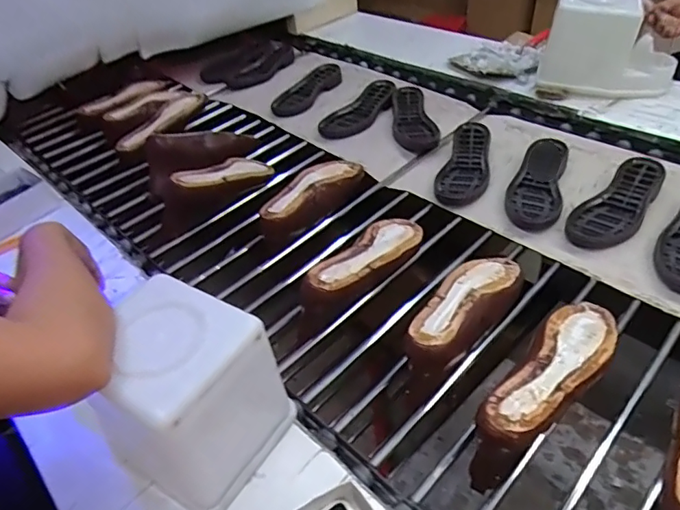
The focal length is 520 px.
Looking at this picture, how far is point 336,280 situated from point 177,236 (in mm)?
378

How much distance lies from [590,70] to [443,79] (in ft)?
1.23

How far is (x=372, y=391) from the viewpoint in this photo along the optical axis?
2.132 feet

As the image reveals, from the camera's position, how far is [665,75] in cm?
107.1

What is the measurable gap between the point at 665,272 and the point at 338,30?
1245 mm

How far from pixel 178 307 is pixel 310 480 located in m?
0.22

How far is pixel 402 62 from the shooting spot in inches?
56.18

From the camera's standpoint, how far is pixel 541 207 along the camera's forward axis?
87.2 cm

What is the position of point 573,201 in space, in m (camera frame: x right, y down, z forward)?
(0.394, -0.091, 0.878)

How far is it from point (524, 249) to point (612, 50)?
1.639 feet

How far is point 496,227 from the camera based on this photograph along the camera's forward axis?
33.82 inches

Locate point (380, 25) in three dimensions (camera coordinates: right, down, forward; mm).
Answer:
(120, -676, 1528)

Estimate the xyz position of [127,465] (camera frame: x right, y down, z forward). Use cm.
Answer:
(-23.1, 22.9, 56.5)

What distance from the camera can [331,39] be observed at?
1595 mm

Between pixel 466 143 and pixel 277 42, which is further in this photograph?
pixel 277 42

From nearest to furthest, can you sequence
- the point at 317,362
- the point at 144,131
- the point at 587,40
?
the point at 317,362
the point at 587,40
the point at 144,131

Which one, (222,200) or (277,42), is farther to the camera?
(277,42)

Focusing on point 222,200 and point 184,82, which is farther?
point 184,82

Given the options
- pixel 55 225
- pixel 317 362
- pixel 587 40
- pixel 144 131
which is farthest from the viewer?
pixel 144 131

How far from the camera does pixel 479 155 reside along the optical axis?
1004 millimetres

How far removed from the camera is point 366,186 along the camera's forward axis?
0.98 metres

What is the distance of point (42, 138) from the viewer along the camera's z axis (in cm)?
150.4

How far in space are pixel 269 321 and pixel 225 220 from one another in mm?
282
